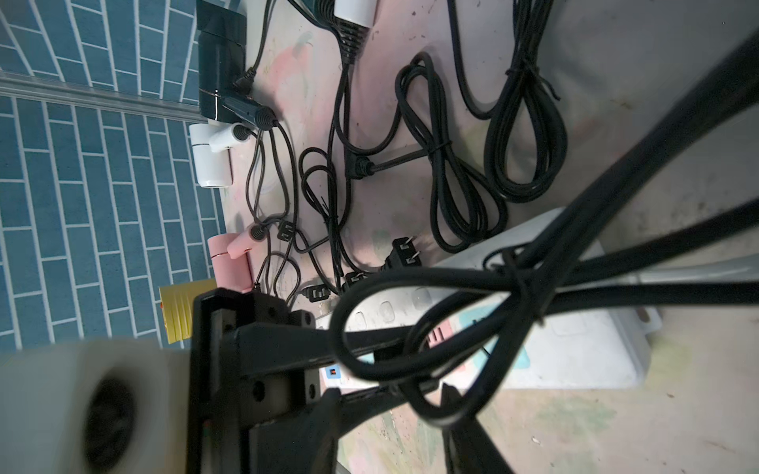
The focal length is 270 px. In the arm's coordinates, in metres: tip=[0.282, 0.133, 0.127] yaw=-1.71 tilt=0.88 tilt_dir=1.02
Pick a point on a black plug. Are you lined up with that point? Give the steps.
Black plug: at (404, 255)
Going straight down, the gripper lands at: (516, 310)
Gap right in the picture: about -0.085 m
Gap up in the picture: about 0.022 m
Picture right, in the arm's axes = (cos(yaw), sin(yaw)) = (cos(-1.71), sin(-1.71)) = (-0.139, -0.990)
Picture up, in the arm's axes = (-sin(yaw), cos(yaw)) = (0.990, -0.139)
Move = gap right * picture right + gap up * picture up = -0.085 * (-0.139, -0.990) + 0.022 * (0.990, -0.139) = (0.034, 0.081) m
New position = tip + move = (0.282, 0.133) + (0.034, 0.081) = (0.316, 0.214) m
Length of the move = sqrt(0.034^2 + 0.081^2) = 0.088 m
Lined up (within 0.02 m)? 0.088 >= 0.02, so no
